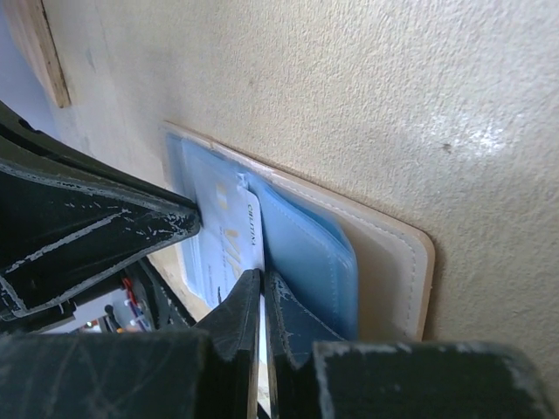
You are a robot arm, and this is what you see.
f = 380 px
<question>Of the point at (x=459, y=250) and the point at (x=263, y=212), which sits deeper in the scene?
A) the point at (x=263, y=212) B) the point at (x=459, y=250)</question>
<answer>A)</answer>
<question>If I'm looking through this camera, how far away is the point at (x=529, y=352)?
A) 3.6 centimetres B) 0.8 centimetres C) 1.6 centimetres D) 7.7 centimetres</question>
<answer>D)</answer>
<question>Which has more distance from the camera: the point at (x=514, y=85) or the point at (x=402, y=176)?
A) the point at (x=402, y=176) B) the point at (x=514, y=85)</question>
<answer>A)</answer>
<question>What's the range from the camera to the point at (x=153, y=68)?
A) 18.2 centimetres B) 11.4 centimetres</question>
<answer>A)</answer>
